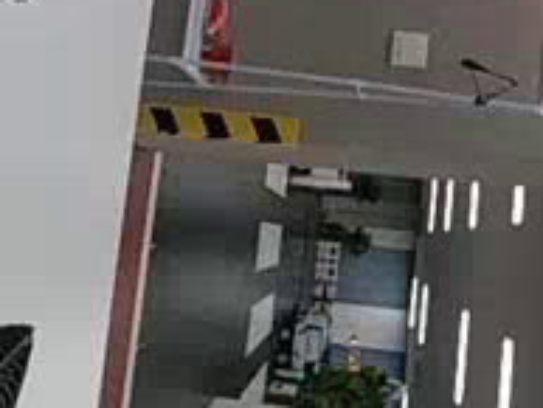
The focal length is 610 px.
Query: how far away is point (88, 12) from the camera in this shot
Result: Maybe 49 cm.
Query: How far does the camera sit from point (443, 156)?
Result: That's 211 cm.
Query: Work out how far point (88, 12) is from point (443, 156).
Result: I get 179 cm.
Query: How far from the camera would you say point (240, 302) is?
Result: About 597 cm from the camera.
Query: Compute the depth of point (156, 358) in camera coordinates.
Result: 363 cm.
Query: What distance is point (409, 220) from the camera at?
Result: Roughly 1371 cm.
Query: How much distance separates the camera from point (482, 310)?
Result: 753 cm from the camera.
